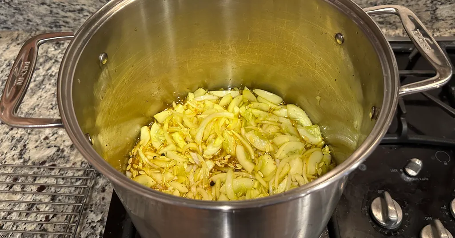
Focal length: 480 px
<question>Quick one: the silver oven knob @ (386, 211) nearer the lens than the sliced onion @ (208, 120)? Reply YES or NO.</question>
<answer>YES</answer>
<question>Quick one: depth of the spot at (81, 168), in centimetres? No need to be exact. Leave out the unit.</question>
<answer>62</answer>
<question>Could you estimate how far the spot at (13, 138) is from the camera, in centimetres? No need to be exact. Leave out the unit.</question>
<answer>66</answer>
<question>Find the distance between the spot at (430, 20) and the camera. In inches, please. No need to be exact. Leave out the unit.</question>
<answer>30</answer>
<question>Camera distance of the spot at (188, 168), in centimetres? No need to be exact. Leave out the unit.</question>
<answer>66</answer>
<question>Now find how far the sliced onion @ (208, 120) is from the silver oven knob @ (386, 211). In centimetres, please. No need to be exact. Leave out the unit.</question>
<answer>28</answer>
